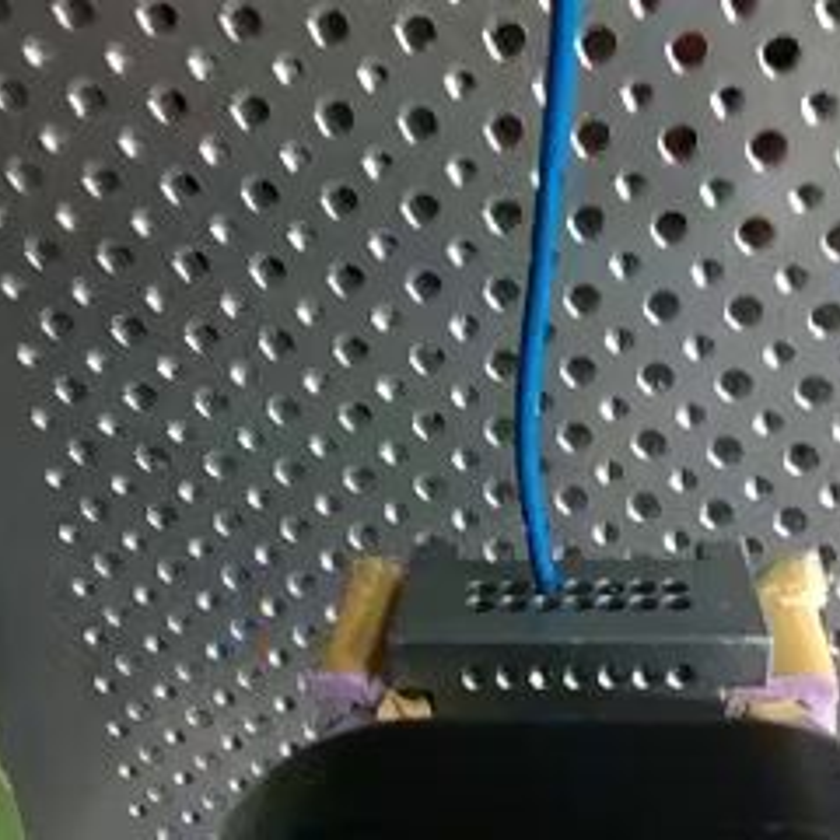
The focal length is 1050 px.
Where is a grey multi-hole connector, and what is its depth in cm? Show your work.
Location: (649, 638)
Edge pixels: (393, 631), (768, 631)
Size in the image = 768 - 393 = 375 px
Real size: about 4.1 cm
Depth = focal length * real size / size in the image = 1050 * 4.1 / 375 = 11.5 cm
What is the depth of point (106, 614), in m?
0.332
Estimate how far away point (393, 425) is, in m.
0.285
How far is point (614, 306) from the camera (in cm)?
26.0
